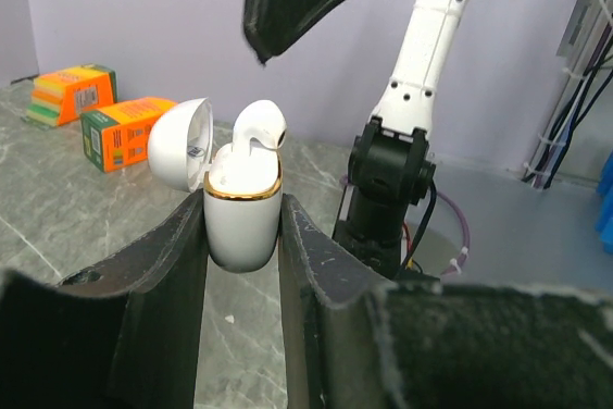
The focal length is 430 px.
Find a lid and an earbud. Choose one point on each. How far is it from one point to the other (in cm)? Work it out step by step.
Lid: at (179, 147), depth ≈ 12.6 cm
Earbud: at (261, 121), depth ≈ 13.5 cm
Gap across the image ≈ 2.5 cm
Depth gap = 13.5 - 12.6 = 0.9 cm
Total distance = √(gap across the image² + depth gap²) = √(2.5² + 0.9²) = 2.7 cm
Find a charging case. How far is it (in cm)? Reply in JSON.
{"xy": [241, 221], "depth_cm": 11.5}
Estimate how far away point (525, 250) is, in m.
0.538
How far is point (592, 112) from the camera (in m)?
0.686
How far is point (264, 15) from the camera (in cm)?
13.5
